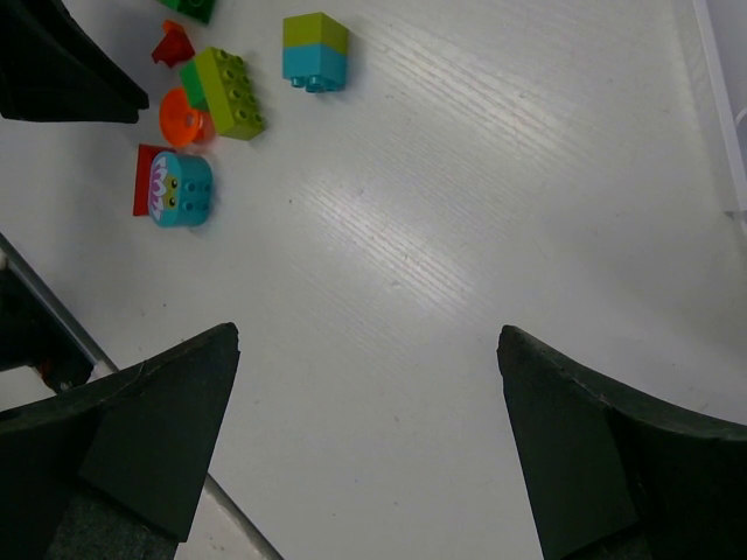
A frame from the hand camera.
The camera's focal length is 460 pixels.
If x runs from the photo's left edge rightward, is the small red lego near x=175, y=49's x minus the green brick near x=318, y=28's x negative?
Answer: yes
Reading the picture like a line of English text, which of the green brick near x=318, y=28 or the small red lego near x=175, y=49 would you reach first?
Answer: the small red lego
